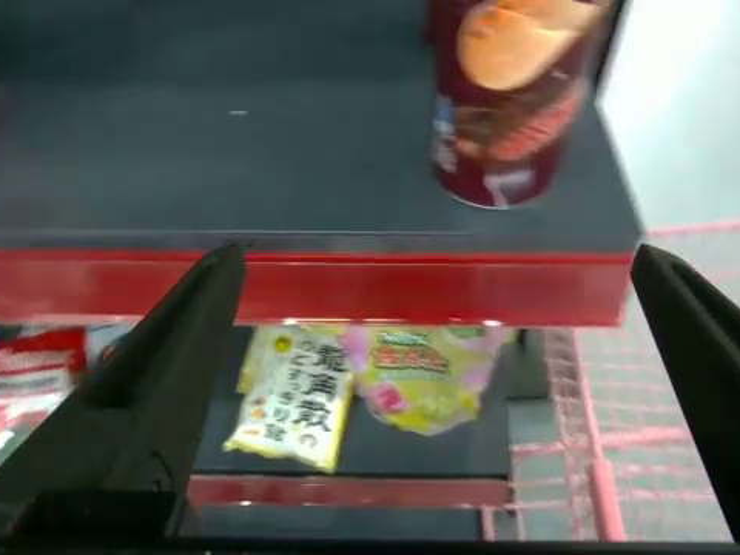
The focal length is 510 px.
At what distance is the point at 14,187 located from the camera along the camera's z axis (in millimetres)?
288

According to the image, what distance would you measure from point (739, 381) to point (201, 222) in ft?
0.767

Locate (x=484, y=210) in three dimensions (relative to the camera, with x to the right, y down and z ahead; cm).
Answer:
(5.7, -3.3, 24.9)

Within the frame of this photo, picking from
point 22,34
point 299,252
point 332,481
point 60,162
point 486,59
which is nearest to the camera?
point 486,59

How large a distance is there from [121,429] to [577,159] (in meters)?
0.251

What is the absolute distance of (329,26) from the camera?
1.250ft

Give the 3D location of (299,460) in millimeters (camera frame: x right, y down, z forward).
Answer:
(-79, 209, 587)

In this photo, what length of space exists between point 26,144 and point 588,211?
1.053ft

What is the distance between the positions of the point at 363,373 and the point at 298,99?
0.315 metres

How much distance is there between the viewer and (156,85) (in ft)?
1.131

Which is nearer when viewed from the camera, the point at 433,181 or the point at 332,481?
the point at 433,181

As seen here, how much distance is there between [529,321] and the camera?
25.4 centimetres

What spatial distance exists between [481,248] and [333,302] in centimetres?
7.7

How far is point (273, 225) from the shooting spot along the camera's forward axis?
25.4cm

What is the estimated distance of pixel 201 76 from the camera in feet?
1.142

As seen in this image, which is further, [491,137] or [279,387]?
[279,387]

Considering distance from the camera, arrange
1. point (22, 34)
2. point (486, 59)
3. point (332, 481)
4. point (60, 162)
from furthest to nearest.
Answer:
point (332, 481), point (22, 34), point (60, 162), point (486, 59)

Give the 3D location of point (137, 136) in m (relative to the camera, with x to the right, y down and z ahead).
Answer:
(-0.137, -0.084, 0.310)

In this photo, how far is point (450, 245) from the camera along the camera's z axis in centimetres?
23.9

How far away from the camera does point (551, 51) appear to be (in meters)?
0.184

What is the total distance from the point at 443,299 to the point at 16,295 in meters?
0.216

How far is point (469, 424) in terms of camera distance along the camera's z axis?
0.604m

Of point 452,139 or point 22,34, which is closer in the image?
point 452,139
